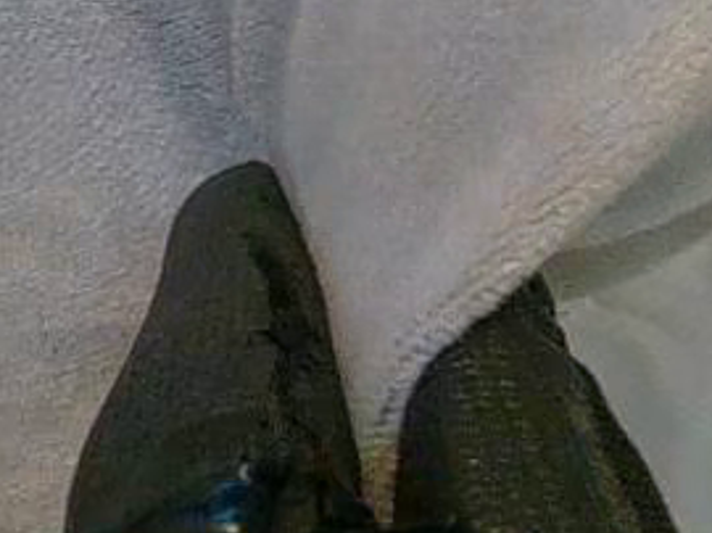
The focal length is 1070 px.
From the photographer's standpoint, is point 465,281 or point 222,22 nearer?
point 465,281

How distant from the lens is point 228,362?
0.067m

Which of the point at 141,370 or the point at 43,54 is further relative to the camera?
the point at 43,54

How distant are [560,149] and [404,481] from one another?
0.022m

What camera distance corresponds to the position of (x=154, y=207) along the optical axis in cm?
10.2

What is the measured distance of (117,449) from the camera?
66 millimetres

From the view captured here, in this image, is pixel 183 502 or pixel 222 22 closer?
pixel 183 502

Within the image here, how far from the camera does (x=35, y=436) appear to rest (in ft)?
0.306

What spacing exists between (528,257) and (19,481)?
0.049 metres

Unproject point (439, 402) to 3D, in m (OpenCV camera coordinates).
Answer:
(0.005, 0.008, 0.067)

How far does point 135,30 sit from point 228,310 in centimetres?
4.7

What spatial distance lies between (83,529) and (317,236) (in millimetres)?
24

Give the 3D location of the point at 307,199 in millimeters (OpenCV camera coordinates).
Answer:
(-4, -5, 77)

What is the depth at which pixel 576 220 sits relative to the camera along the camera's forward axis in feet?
0.224

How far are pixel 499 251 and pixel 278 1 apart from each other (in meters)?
0.038

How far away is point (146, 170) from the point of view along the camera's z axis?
4.04 inches

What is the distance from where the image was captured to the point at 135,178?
0.103 metres

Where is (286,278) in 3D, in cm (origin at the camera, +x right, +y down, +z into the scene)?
(-0.5, 0.1, 7.1)

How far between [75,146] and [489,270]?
5.2cm

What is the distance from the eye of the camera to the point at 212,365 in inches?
2.63

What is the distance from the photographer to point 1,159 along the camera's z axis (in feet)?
0.337
